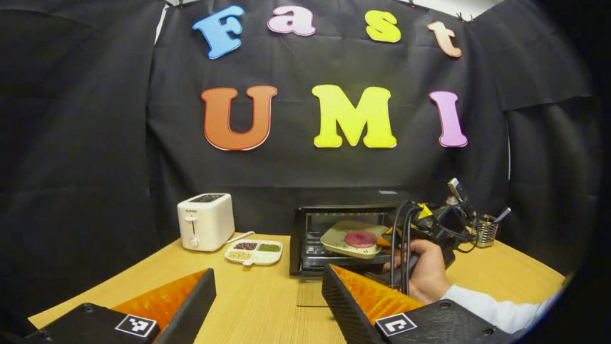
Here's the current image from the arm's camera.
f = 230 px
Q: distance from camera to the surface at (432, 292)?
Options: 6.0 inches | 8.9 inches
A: 8.9 inches
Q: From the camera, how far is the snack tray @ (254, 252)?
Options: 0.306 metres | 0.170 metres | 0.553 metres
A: 0.553 metres
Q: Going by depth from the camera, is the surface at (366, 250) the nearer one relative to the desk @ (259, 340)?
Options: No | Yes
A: No
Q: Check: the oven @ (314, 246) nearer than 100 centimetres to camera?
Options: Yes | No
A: Yes
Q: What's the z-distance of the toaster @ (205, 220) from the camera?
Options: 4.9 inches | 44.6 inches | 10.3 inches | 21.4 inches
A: 21.4 inches
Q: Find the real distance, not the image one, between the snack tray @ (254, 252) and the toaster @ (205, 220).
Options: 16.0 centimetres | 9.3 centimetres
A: 16.0 centimetres
